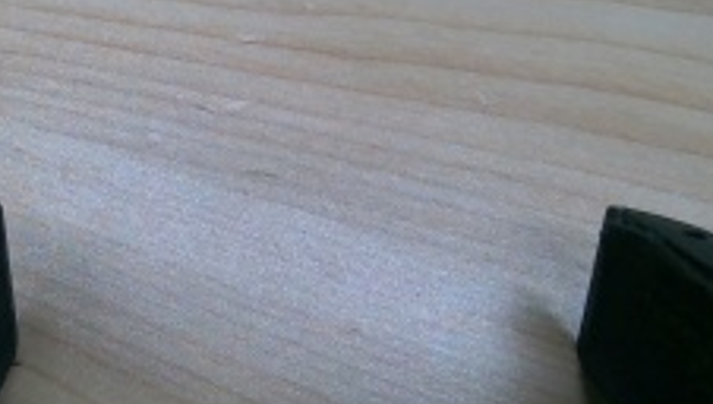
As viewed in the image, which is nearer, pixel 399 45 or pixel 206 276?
pixel 206 276

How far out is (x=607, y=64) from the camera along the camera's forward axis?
0.439 feet

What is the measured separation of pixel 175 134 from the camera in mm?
114

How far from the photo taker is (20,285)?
98mm

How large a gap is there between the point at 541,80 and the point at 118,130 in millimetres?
75

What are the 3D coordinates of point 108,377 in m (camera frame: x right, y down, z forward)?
(-0.035, 0.025, 0.093)

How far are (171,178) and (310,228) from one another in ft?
0.080

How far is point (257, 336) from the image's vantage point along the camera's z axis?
0.327 feet

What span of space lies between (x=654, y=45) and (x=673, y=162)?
2.5cm

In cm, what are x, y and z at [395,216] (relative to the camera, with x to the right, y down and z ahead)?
(0.6, 0.2, 11.3)

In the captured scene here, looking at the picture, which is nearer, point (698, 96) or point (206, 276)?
point (206, 276)

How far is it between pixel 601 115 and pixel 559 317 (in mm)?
39

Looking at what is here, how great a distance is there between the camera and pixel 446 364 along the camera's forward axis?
0.103m

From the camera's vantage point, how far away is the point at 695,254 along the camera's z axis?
0.081m

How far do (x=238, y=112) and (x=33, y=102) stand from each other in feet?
0.118

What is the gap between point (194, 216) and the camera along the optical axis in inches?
4.22

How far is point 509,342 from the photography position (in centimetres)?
10.6

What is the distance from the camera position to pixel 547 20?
13.7cm

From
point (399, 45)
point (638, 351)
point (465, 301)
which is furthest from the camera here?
point (399, 45)

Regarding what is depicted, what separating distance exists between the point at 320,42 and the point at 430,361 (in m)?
0.060

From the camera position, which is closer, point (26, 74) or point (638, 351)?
point (638, 351)

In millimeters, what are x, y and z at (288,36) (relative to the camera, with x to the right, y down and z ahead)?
(-13, -30, 127)

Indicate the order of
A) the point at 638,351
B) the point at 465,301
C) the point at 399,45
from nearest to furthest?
the point at 638,351 < the point at 465,301 < the point at 399,45
